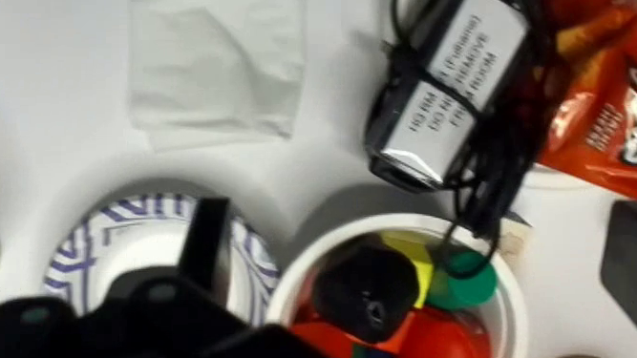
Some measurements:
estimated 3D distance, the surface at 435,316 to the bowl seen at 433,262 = 0.036 m
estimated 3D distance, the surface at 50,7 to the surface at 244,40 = 0.121 m
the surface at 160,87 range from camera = 0.422 m
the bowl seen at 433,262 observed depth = 0.411 m
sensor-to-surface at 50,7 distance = 0.418 m
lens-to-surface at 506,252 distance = 0.439 m
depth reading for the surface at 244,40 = 0.424 m
